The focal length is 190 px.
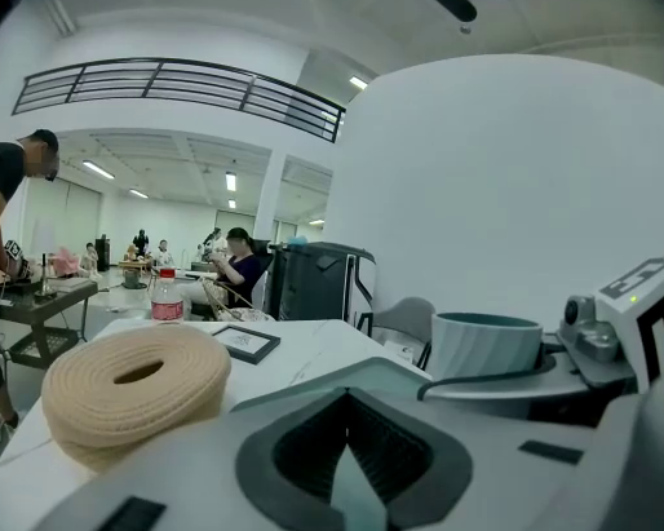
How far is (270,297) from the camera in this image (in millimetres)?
2043

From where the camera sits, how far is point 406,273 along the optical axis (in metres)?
1.458

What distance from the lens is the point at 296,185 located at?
13.099 feet

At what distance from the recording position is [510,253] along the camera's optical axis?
839 mm

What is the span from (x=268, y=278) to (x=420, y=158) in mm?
1917

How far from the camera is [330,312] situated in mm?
1350

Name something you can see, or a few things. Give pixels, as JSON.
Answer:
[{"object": "cup", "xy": [485, 344]}]

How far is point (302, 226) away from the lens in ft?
19.464

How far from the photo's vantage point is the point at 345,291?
4.500 ft

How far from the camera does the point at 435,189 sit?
1324 mm

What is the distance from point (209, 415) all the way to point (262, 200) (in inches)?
108.11

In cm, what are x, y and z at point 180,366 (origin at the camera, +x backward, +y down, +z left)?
(-17.5, 11.0, 17.7)

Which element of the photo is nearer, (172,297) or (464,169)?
(172,297)

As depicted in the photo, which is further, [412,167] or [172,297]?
[412,167]

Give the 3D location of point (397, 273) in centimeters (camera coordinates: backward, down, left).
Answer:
(-154.1, 5.8, -53.4)

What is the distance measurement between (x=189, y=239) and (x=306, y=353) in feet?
20.578

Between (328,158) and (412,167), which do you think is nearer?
(412,167)

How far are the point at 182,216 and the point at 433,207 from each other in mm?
6278
